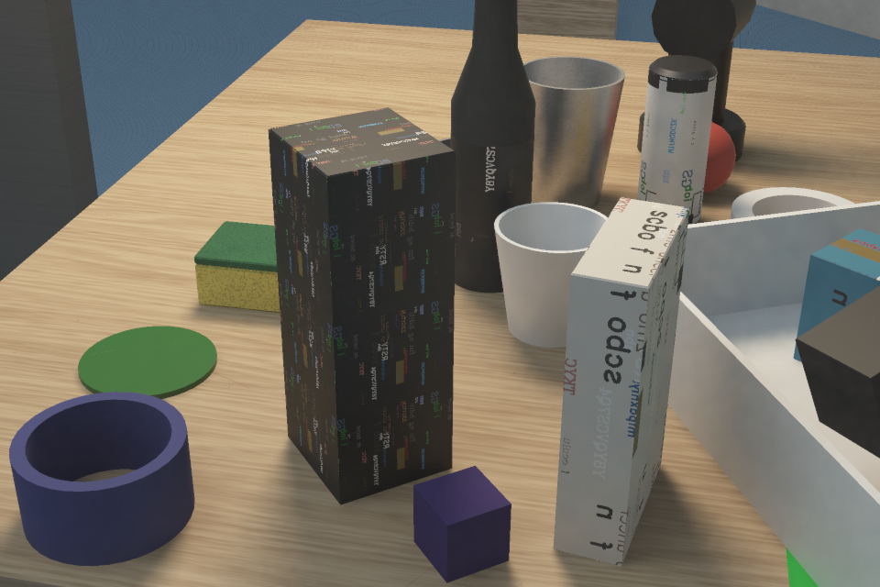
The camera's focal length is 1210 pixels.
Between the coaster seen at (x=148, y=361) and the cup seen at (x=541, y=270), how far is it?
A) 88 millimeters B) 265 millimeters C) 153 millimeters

B

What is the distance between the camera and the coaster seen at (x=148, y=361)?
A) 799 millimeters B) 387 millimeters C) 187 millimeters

A

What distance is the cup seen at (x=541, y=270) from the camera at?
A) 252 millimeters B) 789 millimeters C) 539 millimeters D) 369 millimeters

B

